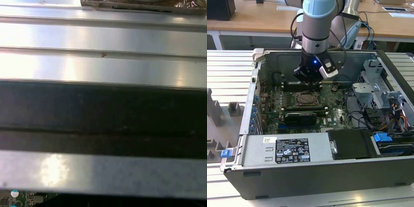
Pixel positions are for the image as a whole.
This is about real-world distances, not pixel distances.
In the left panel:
dist the spot at pixel <163, 25> to the spot at pixel <75, 17>	4 inches.
the spot at pixel <17, 46> depth from viewpoint	9 inches.
lens-to-spot at pixel <163, 25> distance	8 inches.
camera range to the spot at pixel <142, 15>	8 inches.
the spot at pixel <203, 80> camera distance	8 inches.
the spot at pixel <200, 48> range from camera	8 inches.
the spot at pixel <181, 41> z-depth	8 inches.
